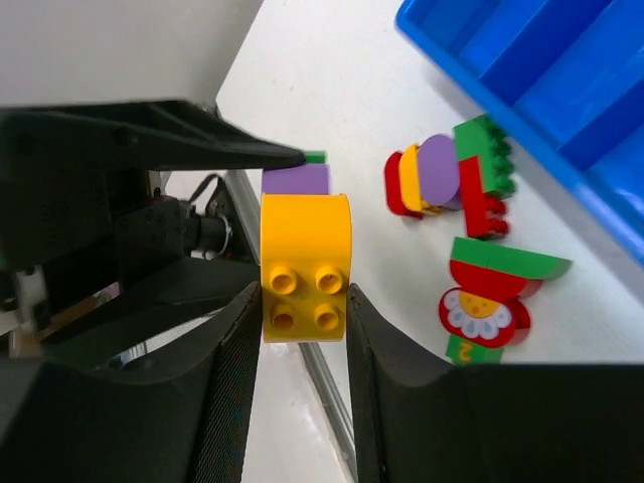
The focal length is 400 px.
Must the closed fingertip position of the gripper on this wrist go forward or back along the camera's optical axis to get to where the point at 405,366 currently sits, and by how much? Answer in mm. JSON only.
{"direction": "back", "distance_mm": 75}

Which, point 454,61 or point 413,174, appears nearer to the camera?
point 454,61

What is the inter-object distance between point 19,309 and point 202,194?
602 mm

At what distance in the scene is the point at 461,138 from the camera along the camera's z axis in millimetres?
322

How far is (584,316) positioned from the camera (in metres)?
0.273

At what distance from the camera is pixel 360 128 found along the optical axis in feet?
1.496

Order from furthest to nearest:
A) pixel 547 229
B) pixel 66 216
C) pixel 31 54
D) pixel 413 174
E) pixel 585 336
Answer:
1. pixel 31 54
2. pixel 413 174
3. pixel 547 229
4. pixel 585 336
5. pixel 66 216

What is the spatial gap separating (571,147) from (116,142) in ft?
0.827

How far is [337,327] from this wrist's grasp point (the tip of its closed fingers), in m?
0.018

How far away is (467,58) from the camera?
353mm

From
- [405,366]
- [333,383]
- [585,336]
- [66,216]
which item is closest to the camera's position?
[405,366]

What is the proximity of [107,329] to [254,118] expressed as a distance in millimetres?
526

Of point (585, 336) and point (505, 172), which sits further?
point (505, 172)

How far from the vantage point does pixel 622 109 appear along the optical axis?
229mm

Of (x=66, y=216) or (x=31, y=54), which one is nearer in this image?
(x=66, y=216)

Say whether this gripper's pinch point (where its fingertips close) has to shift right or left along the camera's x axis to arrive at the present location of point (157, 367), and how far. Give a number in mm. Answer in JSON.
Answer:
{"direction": "left", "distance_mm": 24}

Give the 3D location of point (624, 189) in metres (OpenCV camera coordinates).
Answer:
(0.200, -0.038, 0.258)

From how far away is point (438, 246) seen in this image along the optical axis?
0.365 m

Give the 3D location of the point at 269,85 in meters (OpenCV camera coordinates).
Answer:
(-0.083, -0.254, 0.614)

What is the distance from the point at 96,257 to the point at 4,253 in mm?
51

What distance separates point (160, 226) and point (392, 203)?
0.714 feet

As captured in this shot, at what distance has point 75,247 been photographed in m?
0.174

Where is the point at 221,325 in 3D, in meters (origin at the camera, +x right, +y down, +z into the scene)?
(-0.026, 0.020, 0.100)

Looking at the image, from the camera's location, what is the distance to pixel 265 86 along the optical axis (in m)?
0.624

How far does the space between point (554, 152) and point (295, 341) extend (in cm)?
18.2

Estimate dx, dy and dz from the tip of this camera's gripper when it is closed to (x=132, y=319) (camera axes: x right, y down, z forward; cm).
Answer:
(-8.2, 1.7, 3.2)

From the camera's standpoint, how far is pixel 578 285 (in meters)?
0.278
